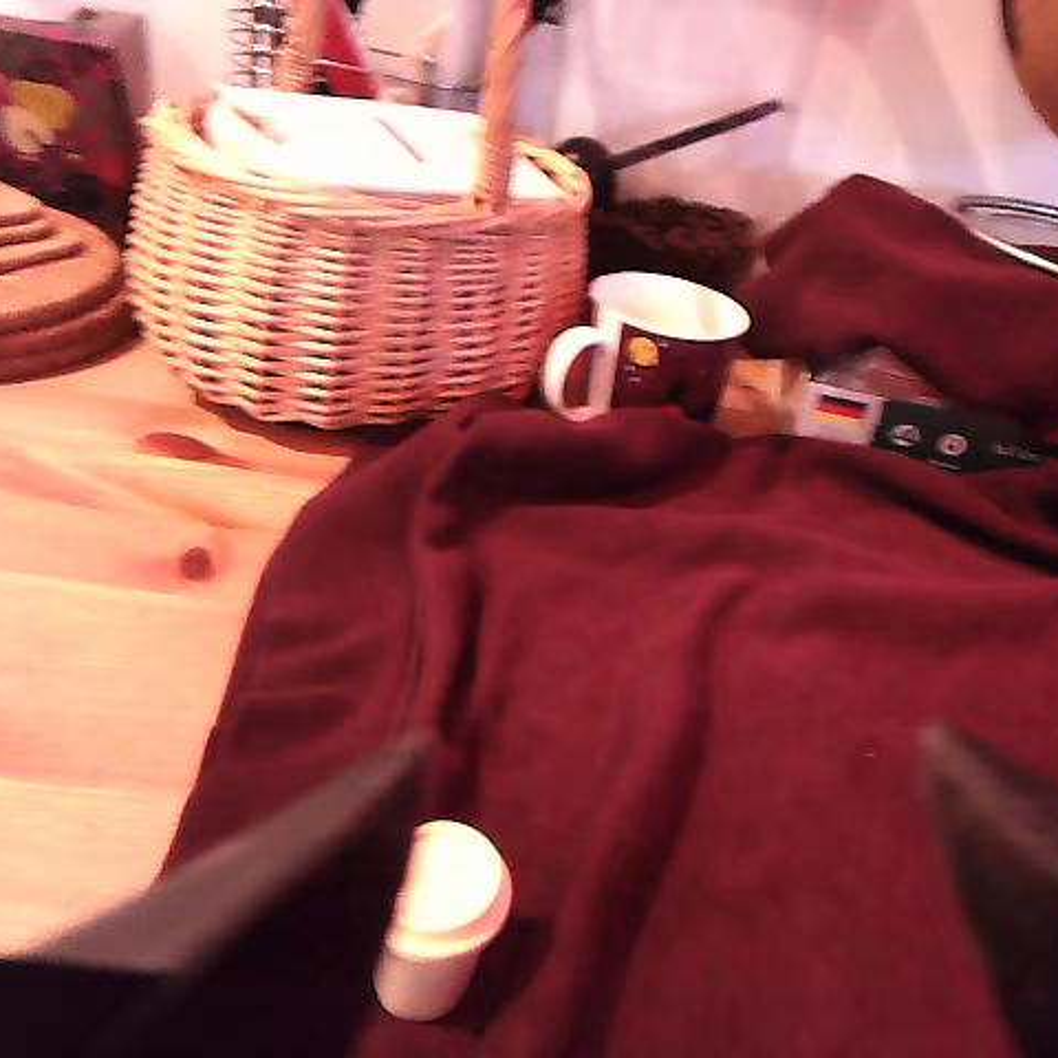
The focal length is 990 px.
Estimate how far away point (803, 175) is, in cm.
71.7
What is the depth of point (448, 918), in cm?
23.6
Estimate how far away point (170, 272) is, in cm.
45.1
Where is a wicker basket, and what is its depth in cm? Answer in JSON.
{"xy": [325, 307], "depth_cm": 43.8}
